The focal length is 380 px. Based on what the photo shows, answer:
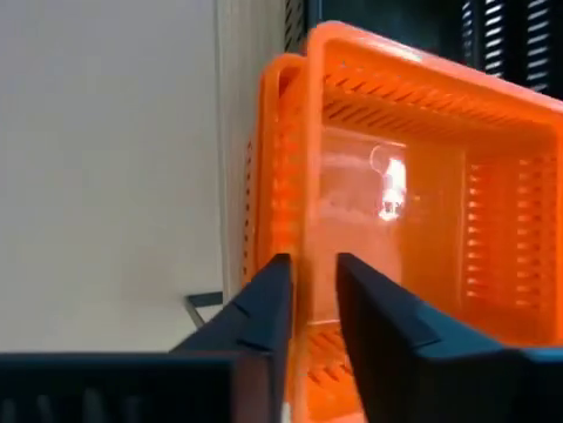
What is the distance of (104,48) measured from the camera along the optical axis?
294 mm

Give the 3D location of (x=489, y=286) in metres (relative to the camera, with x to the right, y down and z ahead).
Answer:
(0.105, 0.037, 0.189)

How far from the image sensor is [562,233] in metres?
0.169

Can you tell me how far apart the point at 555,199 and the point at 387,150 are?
0.081 m

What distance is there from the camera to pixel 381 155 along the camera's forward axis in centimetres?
17.2

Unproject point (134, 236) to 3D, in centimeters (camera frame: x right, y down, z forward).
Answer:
(-11.7, 2.0, 30.5)

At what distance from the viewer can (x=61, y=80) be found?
0.283 metres

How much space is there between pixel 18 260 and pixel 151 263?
0.092m

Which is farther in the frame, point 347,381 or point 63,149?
point 63,149

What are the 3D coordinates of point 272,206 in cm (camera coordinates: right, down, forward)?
(-0.3, -0.2, 11.9)

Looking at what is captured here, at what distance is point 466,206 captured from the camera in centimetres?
19.5

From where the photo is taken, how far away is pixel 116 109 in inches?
11.73

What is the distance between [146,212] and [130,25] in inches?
5.82

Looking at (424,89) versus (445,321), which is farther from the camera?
(424,89)

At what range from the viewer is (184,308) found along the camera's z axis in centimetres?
32.2

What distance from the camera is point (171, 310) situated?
31.8cm

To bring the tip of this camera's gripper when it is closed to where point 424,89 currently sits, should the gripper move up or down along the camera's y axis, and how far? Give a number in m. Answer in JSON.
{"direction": "up", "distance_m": 0.064}

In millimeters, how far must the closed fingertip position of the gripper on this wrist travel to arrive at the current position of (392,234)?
78

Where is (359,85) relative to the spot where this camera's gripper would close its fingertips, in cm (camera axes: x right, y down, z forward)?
(1.6, -6.4, 2.7)

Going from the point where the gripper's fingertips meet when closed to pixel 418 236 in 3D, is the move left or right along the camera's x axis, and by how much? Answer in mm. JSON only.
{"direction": "right", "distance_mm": 54}

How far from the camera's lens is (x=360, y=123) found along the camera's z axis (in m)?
0.163

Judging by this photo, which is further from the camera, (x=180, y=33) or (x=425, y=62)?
(x=180, y=33)

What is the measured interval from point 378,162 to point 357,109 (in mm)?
30

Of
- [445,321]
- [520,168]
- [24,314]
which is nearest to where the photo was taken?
[445,321]

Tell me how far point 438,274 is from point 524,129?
7.8 centimetres

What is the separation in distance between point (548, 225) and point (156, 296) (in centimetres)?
27.3

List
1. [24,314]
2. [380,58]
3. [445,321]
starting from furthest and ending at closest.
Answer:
1. [24,314]
2. [380,58]
3. [445,321]
